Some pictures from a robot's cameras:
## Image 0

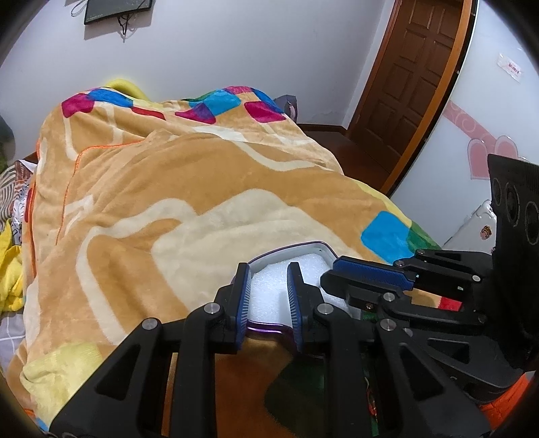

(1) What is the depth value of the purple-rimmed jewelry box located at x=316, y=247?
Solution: It's roughly 18.2 centimetres from the lens.
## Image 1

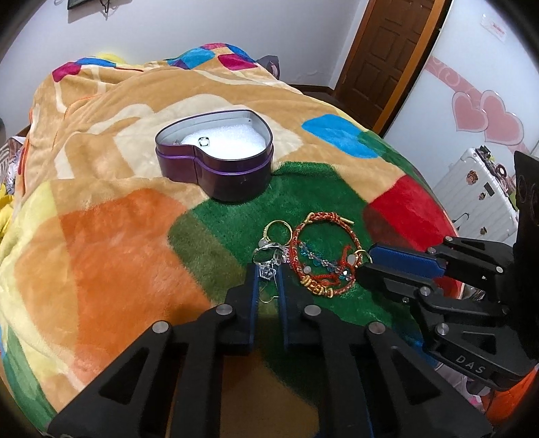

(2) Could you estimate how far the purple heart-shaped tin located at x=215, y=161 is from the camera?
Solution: The depth is 13.0 centimetres.
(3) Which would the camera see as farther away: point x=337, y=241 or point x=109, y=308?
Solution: The more distant is point x=337, y=241.
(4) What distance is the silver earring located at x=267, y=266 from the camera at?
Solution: I'd say 12.6 centimetres.
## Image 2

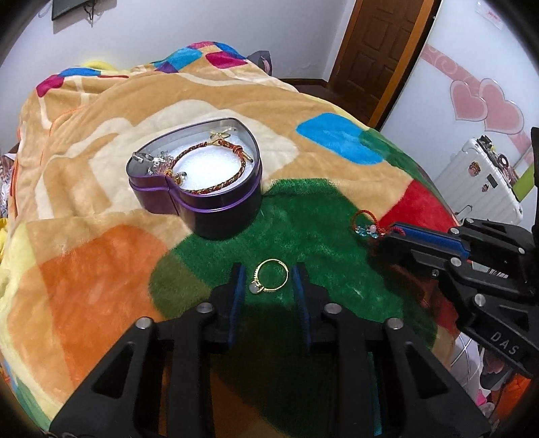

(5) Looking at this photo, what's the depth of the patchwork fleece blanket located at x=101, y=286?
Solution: Its depth is about 8.6 centimetres.
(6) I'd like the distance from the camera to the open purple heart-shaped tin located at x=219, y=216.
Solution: The camera is 11.5 centimetres from the open purple heart-shaped tin located at x=219, y=216.
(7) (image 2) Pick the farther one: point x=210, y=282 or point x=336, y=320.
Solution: The more distant is point x=210, y=282.
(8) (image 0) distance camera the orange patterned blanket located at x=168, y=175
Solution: Estimated at 21.5 centimetres.
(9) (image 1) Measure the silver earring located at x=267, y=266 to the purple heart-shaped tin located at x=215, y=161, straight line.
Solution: Roughly 7.5 centimetres.
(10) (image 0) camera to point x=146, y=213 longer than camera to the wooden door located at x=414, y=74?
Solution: no
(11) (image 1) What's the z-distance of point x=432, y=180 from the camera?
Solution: The camera is 87.4 centimetres from point x=432, y=180.
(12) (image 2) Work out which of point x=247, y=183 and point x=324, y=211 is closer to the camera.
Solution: Closer: point x=247, y=183
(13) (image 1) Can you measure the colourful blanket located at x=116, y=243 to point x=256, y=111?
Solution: It's about 22.5 centimetres.
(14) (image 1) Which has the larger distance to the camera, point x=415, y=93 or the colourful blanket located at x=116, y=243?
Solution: The more distant is point x=415, y=93.
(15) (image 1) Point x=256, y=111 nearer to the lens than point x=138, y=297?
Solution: no
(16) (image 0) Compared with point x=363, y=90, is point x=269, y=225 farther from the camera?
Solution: no
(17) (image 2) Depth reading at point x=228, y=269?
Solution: That's 11.9 centimetres.
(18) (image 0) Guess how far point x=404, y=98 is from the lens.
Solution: Approximately 129.5 centimetres.
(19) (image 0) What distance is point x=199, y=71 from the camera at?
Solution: I'd say 102.0 centimetres.
